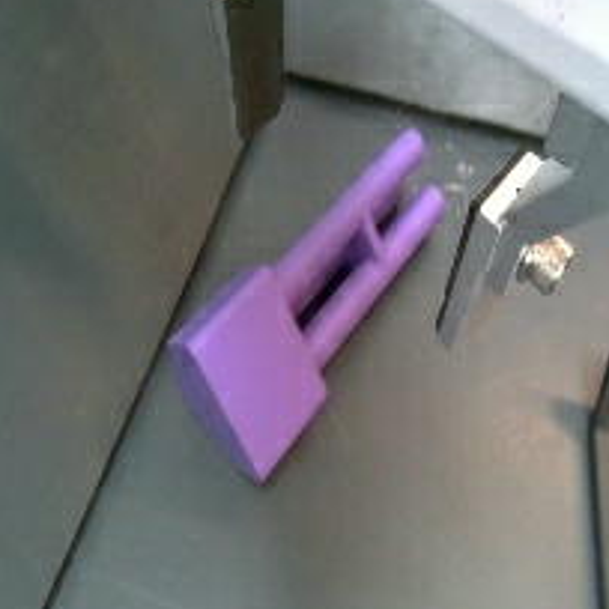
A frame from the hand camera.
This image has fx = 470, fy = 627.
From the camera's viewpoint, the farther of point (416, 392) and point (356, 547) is point (416, 392).
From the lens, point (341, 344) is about 236 mm away.
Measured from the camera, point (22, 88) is 195 mm away.
